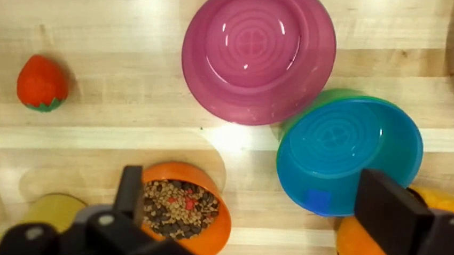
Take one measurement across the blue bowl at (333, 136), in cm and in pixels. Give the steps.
Real size ~ 12.1 cm
Edges: (280, 182), (408, 116)
Apparent size = sqrt((408 - 280)**2 + (182 - 116)**2) = 144 px
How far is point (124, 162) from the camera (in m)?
0.425
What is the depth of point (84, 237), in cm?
11.1
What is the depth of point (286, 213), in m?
0.444
